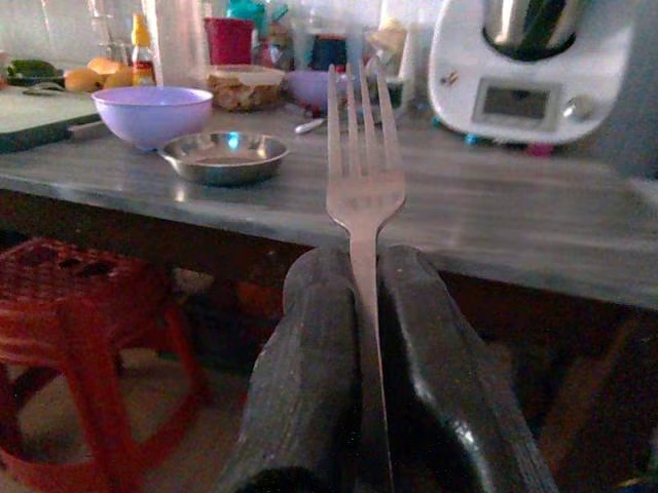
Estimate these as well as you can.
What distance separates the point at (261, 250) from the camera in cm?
36.9
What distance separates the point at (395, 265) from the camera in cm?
8.5
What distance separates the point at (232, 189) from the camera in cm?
41.1
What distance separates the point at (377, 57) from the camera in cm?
78.7
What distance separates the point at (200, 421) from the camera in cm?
102.0
